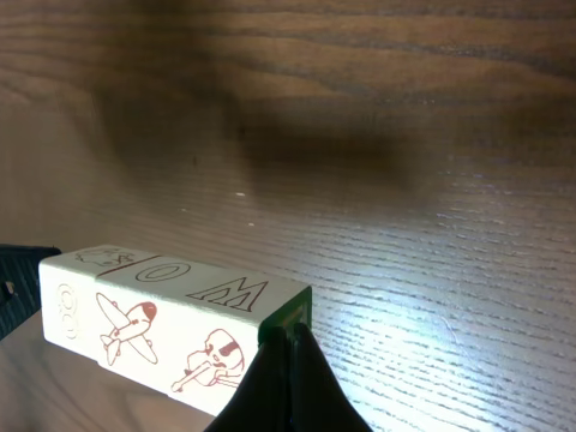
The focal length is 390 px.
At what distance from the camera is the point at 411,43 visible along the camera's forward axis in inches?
6.51

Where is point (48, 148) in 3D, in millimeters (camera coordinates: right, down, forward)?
(-191, -54, 304)

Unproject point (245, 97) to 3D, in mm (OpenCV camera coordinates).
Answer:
(-23, -64, 208)

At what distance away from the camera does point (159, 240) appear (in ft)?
0.823

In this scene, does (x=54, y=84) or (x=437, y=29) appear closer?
(x=437, y=29)

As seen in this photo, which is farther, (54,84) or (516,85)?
(54,84)

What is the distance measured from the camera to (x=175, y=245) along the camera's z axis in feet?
0.801

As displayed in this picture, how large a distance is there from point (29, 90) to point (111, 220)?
0.141 metres

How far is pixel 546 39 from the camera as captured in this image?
14.3cm

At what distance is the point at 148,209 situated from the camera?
25.3 cm

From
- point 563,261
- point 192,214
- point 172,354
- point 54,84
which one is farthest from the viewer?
point 54,84

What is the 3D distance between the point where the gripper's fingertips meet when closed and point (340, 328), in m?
0.105

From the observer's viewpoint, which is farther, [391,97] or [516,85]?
[391,97]

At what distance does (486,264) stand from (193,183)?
160 mm

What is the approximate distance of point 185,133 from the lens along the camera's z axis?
231 millimetres

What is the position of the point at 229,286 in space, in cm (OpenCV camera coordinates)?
(-1.7, 2.1, 11.4)

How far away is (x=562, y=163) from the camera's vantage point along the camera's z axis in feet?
0.473

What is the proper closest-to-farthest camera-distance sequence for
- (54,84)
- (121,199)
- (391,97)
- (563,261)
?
(563,261), (391,97), (121,199), (54,84)

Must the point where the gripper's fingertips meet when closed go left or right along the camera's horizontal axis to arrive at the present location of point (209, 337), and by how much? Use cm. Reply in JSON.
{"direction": "left", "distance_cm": 1.8}

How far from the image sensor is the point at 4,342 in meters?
0.373

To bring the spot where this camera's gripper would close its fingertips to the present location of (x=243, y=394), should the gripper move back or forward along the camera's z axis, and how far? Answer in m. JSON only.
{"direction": "back", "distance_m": 0.033}

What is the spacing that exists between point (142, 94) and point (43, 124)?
0.381 feet

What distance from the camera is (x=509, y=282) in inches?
6.14

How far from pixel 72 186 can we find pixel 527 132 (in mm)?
293

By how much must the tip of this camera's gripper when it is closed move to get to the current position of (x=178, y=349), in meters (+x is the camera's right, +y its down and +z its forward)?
(-0.027, 0.001, 0.008)

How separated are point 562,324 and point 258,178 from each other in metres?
0.148

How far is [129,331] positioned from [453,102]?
0.147 m
